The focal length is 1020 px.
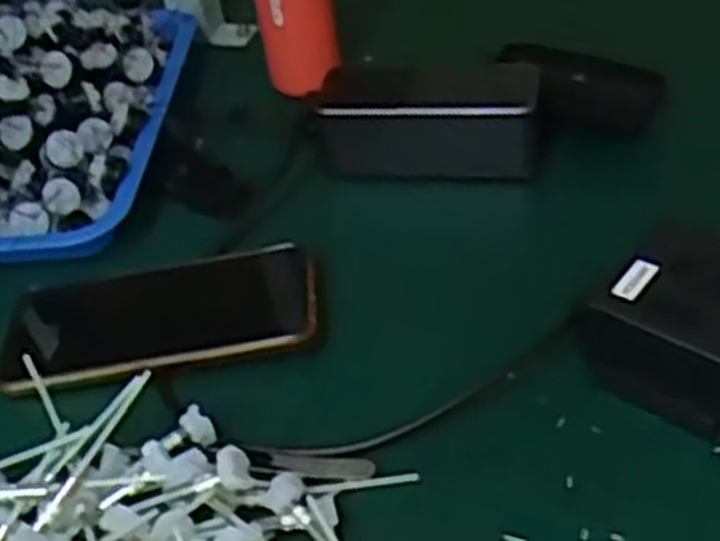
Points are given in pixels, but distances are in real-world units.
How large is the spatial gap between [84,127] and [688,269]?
1.203 feet

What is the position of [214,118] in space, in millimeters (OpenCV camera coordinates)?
(-99, -104, 699)

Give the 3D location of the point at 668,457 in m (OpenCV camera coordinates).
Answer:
(0.135, 0.082, 0.446)

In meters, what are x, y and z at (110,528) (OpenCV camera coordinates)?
(-0.101, 0.105, 0.413)

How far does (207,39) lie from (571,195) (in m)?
0.33

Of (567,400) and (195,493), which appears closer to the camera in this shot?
(195,493)

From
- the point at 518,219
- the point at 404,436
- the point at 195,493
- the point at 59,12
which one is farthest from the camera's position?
the point at 59,12

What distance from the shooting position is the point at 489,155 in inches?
23.77

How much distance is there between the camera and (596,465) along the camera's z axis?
443 millimetres

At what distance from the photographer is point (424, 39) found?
0.97 m

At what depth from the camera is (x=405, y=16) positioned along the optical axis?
95.5 cm

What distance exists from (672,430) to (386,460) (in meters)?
0.13

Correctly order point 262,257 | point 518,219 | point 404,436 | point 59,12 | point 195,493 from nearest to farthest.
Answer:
point 195,493, point 404,436, point 262,257, point 518,219, point 59,12

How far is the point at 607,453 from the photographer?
0.45m

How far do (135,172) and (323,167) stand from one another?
0.373ft

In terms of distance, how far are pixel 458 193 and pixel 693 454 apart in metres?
0.23

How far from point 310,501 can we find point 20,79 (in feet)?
1.10

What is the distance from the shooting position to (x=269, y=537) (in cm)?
41.7

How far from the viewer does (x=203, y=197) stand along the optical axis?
2.070 feet

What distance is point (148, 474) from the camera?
1.414 ft

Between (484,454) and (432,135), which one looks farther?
(432,135)

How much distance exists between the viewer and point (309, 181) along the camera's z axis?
62.4 cm

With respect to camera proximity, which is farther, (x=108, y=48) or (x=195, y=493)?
(x=108, y=48)
